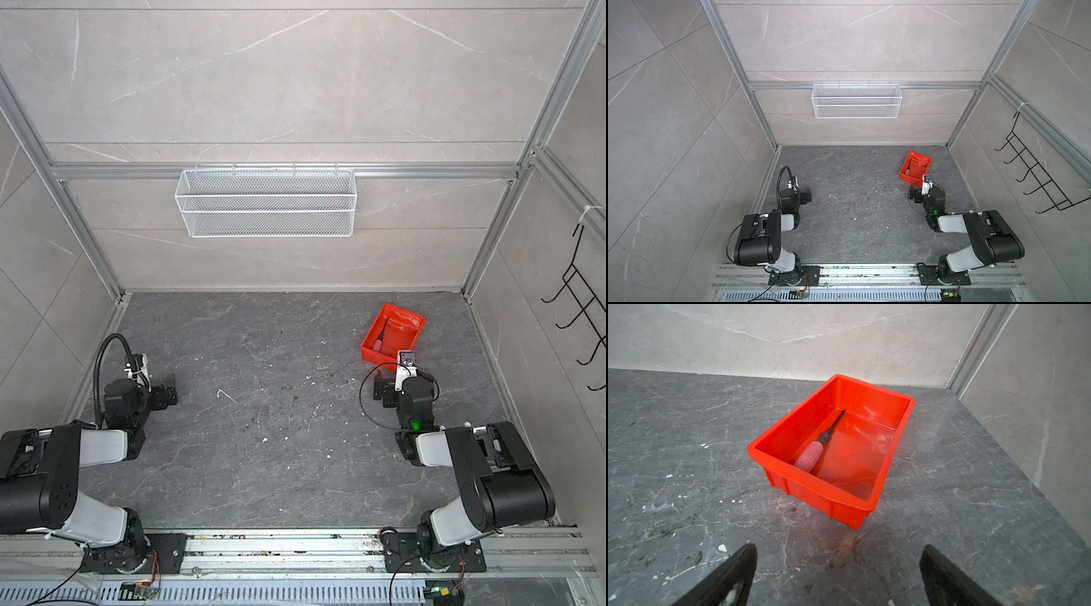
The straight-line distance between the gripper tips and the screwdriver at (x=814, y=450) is 13.9 centimeters.
